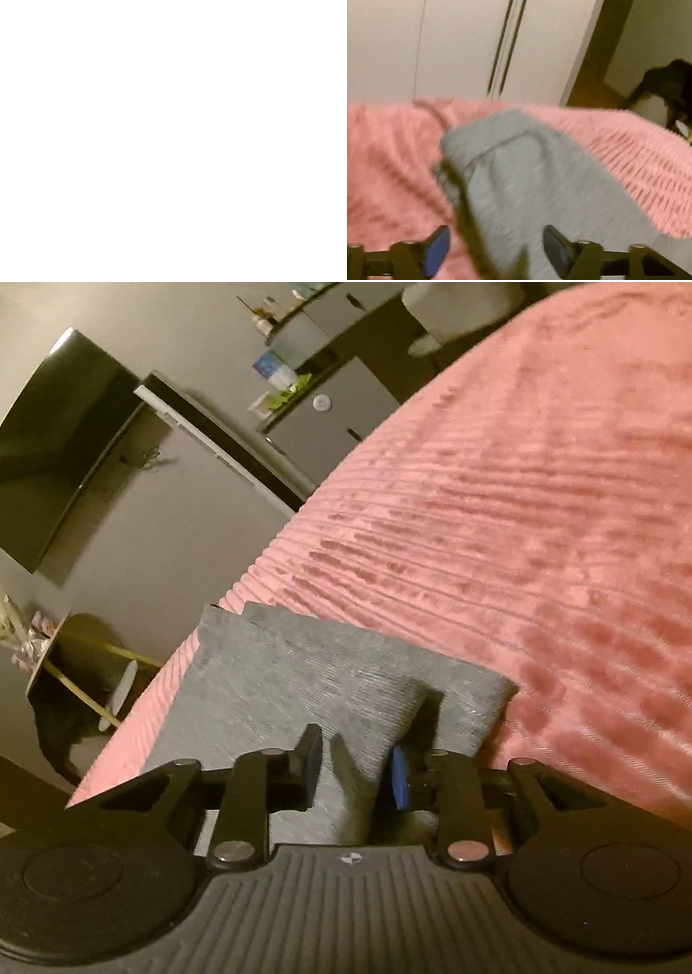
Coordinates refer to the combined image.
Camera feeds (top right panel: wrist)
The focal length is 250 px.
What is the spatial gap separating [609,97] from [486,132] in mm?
2194

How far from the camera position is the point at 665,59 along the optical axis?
1.88 meters

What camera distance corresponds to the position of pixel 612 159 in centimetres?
42.5

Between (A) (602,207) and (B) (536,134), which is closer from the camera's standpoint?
(A) (602,207)

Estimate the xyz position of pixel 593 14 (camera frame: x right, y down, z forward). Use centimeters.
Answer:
(41.5, -70.2, 123.2)

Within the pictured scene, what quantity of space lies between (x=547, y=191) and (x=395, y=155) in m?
0.19

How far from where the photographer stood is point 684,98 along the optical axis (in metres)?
1.54

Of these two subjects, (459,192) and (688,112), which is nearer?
(459,192)

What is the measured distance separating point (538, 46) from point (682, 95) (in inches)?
44.92

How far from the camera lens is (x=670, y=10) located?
5.708 feet

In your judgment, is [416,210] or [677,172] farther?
[677,172]

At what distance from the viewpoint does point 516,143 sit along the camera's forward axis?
0.867ft

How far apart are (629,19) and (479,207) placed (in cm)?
257.6

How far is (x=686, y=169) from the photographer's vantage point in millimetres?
486

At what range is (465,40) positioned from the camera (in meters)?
1.04

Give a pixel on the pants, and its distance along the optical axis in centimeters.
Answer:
(528, 183), 23.2 centimeters

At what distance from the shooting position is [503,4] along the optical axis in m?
1.01

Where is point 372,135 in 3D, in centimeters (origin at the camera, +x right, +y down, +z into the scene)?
(-19.9, -1.1, 30.4)
